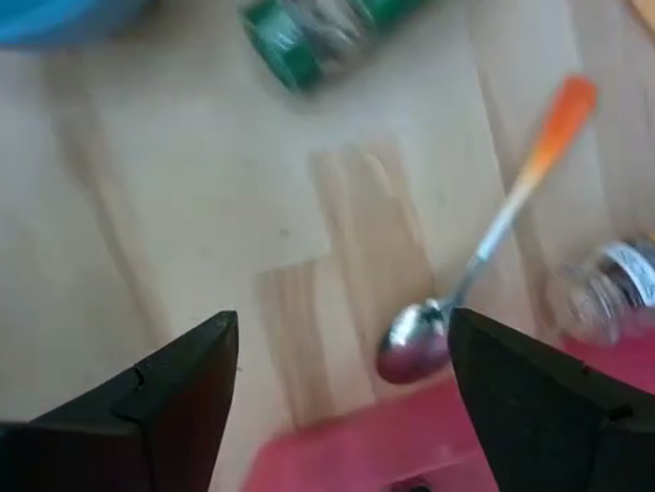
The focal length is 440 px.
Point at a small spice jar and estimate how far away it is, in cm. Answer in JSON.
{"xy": [654, 278], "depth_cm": 17.7}
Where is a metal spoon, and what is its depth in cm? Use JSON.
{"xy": [412, 350], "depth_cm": 21.4}
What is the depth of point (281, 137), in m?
0.207
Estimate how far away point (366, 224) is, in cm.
21.3
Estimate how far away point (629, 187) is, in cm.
21.0
